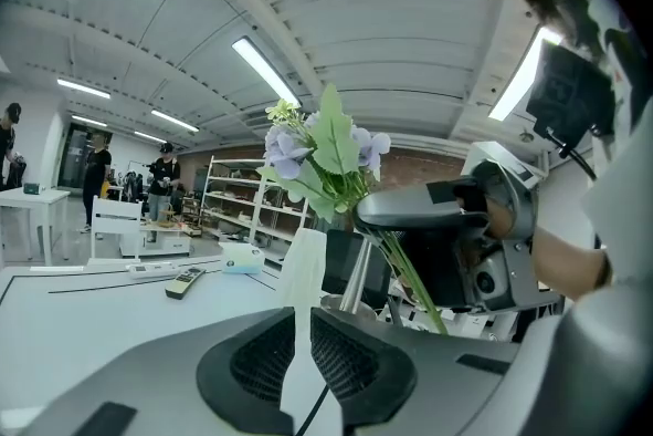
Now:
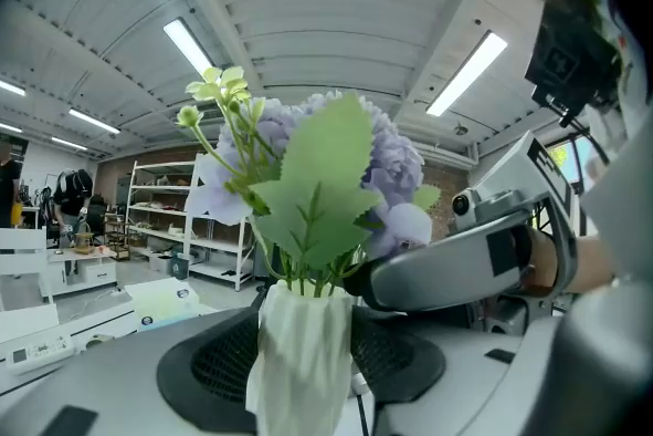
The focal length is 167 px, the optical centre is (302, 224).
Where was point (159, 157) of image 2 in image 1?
[233, 153]
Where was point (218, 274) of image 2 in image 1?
[276, 260]
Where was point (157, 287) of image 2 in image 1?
[239, 245]
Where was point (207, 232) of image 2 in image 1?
[271, 222]
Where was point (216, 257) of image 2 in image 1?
[276, 244]
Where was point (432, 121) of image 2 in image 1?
[497, 125]
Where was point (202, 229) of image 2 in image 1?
[267, 219]
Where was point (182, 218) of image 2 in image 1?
[251, 207]
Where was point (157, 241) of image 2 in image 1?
[227, 225]
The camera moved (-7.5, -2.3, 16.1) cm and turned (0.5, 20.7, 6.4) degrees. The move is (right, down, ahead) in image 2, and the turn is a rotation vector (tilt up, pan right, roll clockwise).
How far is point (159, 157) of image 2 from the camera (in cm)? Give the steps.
Same point in image 1: (233, 153)
Lens distortion: too large to triangulate
Depth by eye ~ 307.5 cm
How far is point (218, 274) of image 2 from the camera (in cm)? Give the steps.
Same point in image 1: (276, 260)
Lens distortion: too large to triangulate
Depth by eye ~ 224.7 cm
